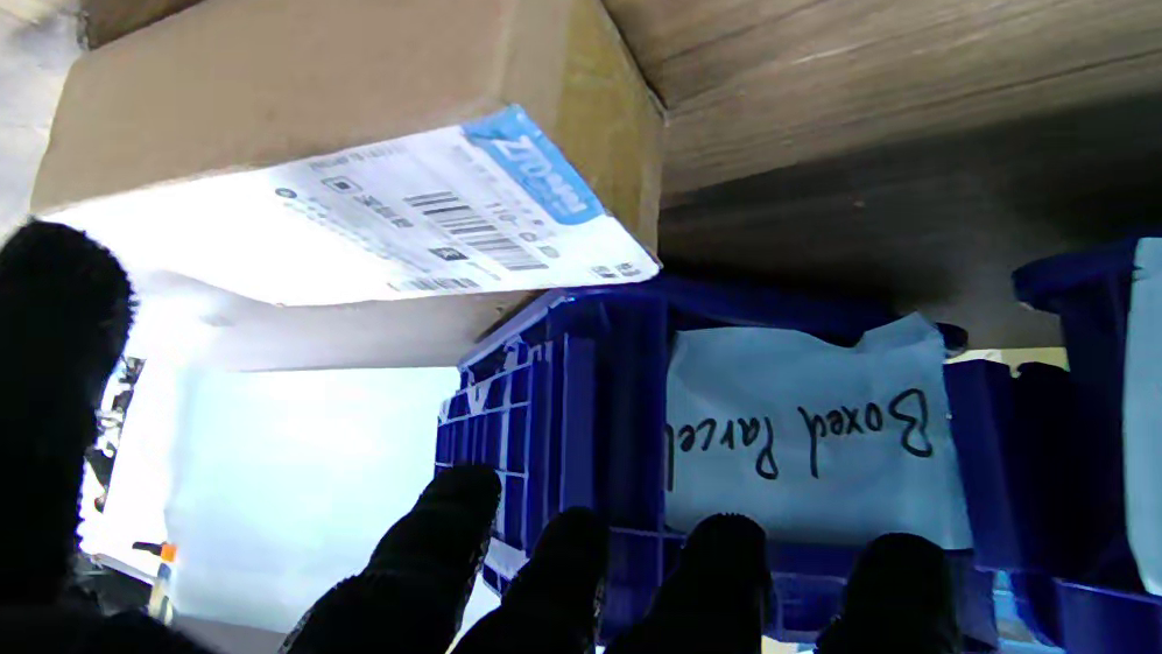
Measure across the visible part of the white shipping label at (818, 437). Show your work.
True span ≈ 8.3 cm
Opposite edges: (818, 338), (818, 542)
Span in pixels = 542 − 338 = 204 px
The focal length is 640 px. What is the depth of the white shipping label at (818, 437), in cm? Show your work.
Distance = focal length × true span / span in pixels = 640 × 8.3 / 204 = 26.0 cm
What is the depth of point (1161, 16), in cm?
11.3
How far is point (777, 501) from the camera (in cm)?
26.1
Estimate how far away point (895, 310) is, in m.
0.29
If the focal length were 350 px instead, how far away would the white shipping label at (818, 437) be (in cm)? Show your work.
Distance = focal length × true span / span in pixels = 350 × 8.3 / 204 = 14.2 cm
